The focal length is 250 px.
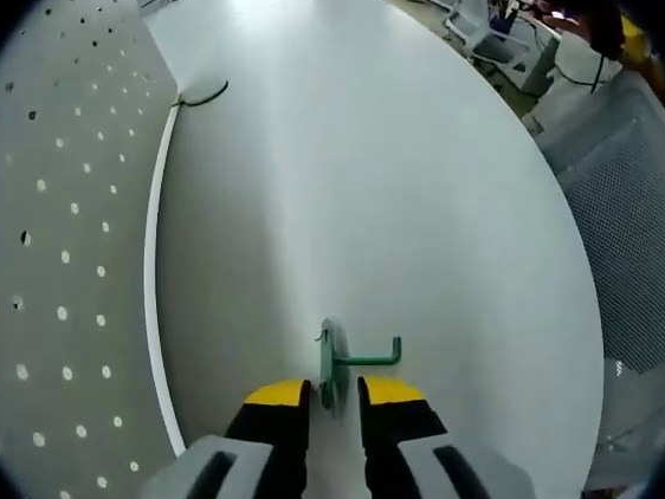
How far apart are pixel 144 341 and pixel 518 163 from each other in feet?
1.030

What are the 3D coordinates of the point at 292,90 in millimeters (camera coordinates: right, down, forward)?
(-35, -144, 191)

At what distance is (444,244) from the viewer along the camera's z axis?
14.3 cm

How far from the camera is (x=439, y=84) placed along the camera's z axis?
0.656ft

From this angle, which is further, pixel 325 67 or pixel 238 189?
pixel 325 67

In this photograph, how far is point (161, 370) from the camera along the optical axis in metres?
0.116

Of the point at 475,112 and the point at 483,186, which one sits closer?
the point at 483,186

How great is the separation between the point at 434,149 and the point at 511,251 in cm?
9.3

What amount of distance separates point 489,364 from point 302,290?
123 millimetres

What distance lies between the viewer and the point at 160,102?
0.158m

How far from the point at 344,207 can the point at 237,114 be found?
13.3 cm

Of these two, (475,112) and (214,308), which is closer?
(214,308)

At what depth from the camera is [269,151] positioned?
16.7cm

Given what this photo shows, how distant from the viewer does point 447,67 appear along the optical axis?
215mm

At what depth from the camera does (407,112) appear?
0.593 feet

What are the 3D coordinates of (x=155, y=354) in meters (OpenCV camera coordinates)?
(-0.111, 0.064, 0.117)

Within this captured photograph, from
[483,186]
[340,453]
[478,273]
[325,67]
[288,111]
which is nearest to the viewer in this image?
[340,453]

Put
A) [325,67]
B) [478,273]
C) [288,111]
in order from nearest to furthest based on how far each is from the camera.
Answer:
1. [478,273]
2. [288,111]
3. [325,67]

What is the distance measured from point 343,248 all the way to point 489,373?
0.119 meters

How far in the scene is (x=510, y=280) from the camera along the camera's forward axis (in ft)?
0.444

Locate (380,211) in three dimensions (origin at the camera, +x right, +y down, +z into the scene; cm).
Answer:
(2.9, -2.4, 15.0)

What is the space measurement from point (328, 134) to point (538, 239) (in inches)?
7.13

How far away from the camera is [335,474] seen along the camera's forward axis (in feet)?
0.326
